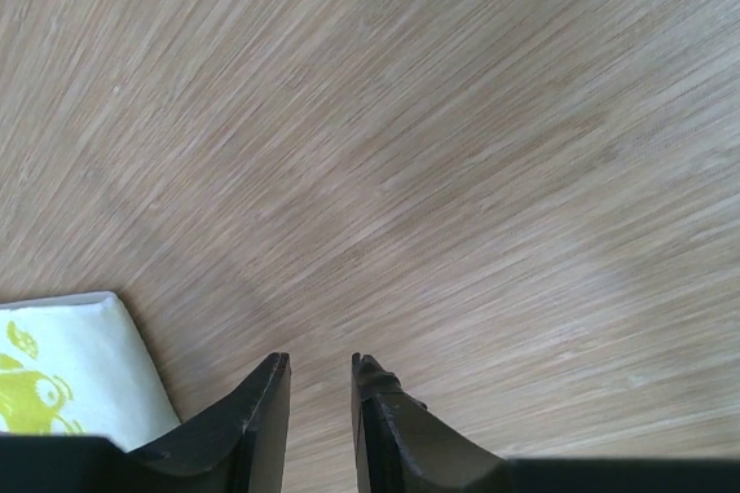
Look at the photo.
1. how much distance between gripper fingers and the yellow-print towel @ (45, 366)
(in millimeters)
300
